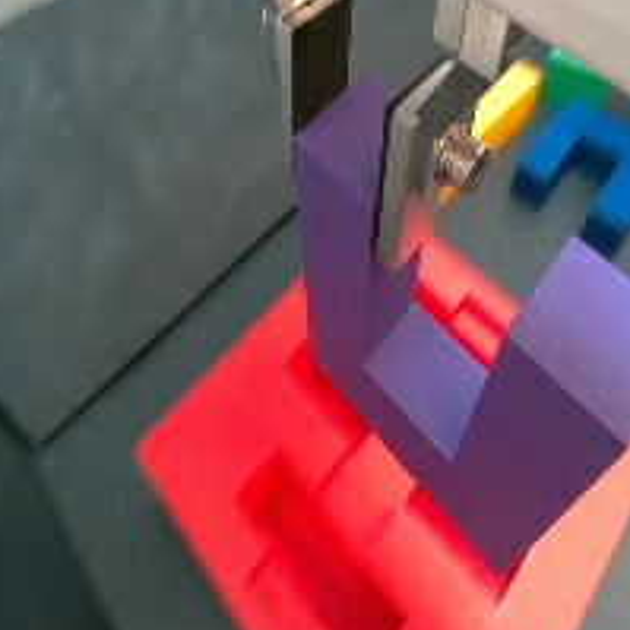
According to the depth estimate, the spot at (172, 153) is sixteen inches from the camera.
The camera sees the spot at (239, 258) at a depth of seventeen inches.
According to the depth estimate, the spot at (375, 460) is twelve inches from the camera.
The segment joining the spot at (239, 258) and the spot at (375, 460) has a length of eight inches.
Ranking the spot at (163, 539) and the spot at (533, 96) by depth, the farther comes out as the spot at (533, 96).
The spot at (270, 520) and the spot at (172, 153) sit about nine inches from each other.
